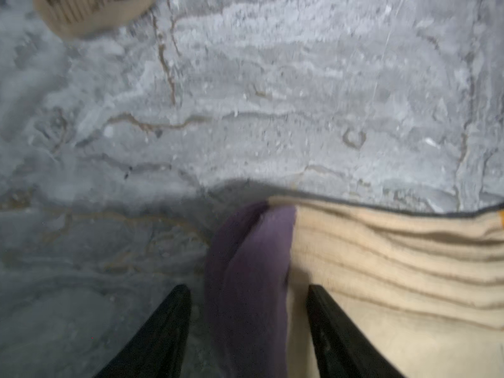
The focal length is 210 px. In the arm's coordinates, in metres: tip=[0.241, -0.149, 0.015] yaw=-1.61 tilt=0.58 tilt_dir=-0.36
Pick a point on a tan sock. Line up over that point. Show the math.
Tan sock: pixel (444, 288)
Where the gripper would land: (250, 299)
Error right in the image ≈ 0.109 m
Error up in the image ≈ -0.005 m (measured parallel to the ground, though from here the point appears above the landing spot)
Image right, in the arm's axes = (cos(yaw), sin(yaw)) = (cos(-1.61), sin(-1.61)) = (-0.039, -0.999)
Image up, in the arm's axes = (-sin(yaw), cos(yaw)) = (0.999, -0.039)
Move = error right * image right + error up * image up = 0.109 * (-0.039, -0.999) + (-0.005) * (0.999, -0.039) = (-0.009, -0.109) m
New position = tip + move = (0.241, -0.149) + (-0.009, -0.109) = (0.232, -0.258) m
Distance to move = sqrt((-0.009)^2 + (-0.109)^2) = 0.109 m
Already lined up (within 0.02 m)? 0.109 >= 0.02, so no
